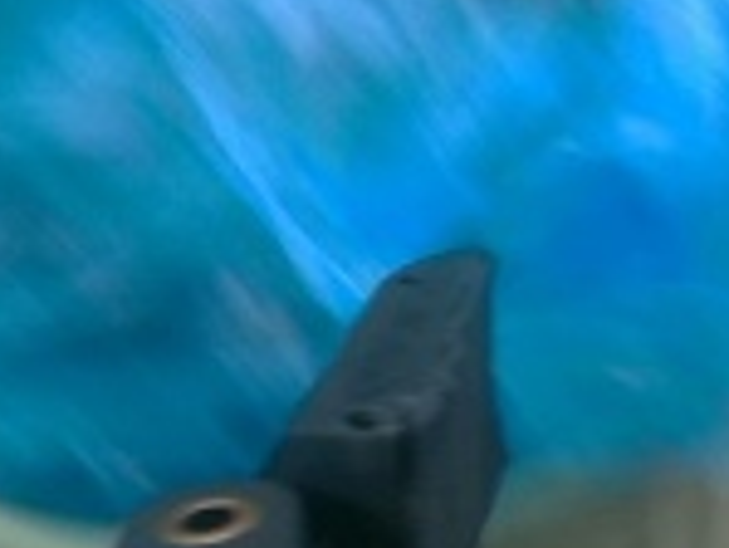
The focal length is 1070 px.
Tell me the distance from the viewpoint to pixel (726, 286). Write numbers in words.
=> Seven inches
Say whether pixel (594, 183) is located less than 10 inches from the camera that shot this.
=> Yes
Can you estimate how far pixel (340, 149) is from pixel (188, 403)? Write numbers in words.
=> Two inches
